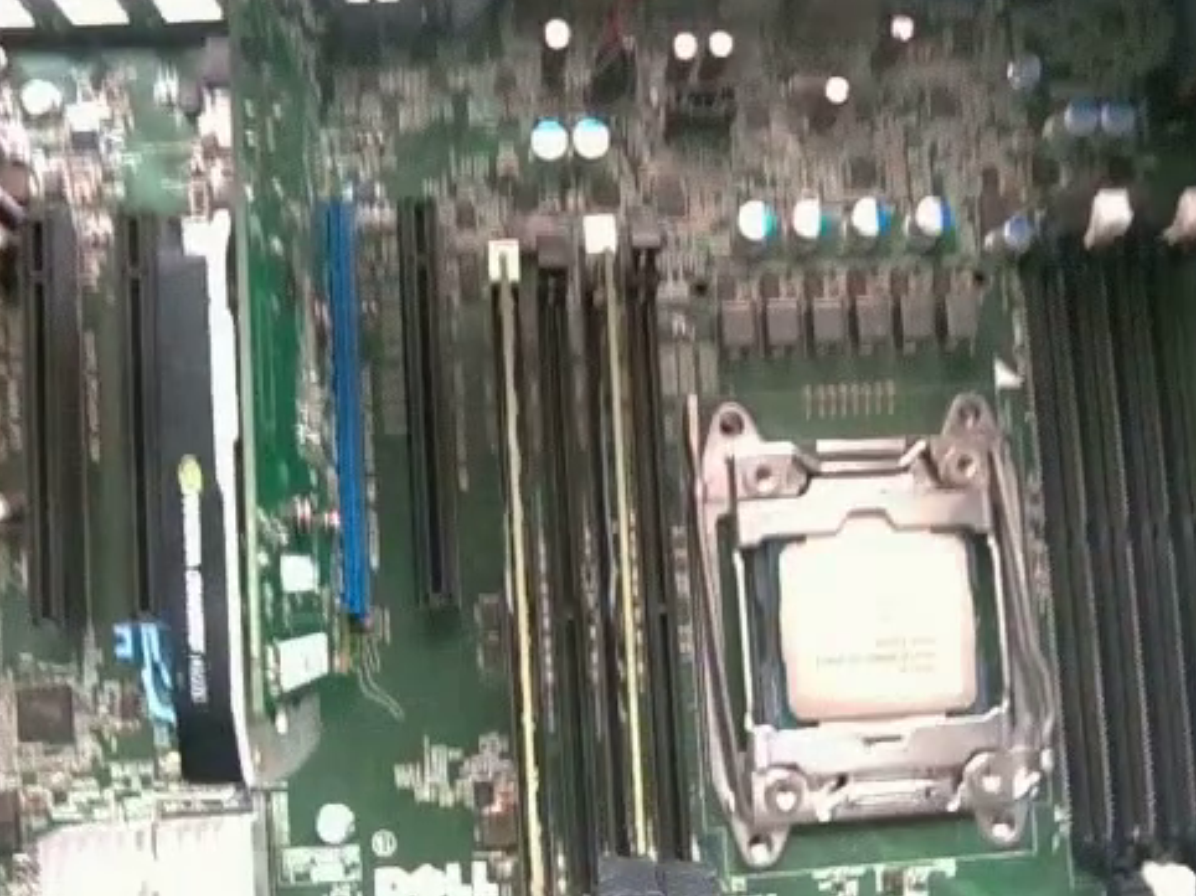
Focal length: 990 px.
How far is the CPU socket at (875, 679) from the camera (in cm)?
22.0
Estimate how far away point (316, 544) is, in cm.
18.5
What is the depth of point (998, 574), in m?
0.221
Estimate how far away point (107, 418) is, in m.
0.217
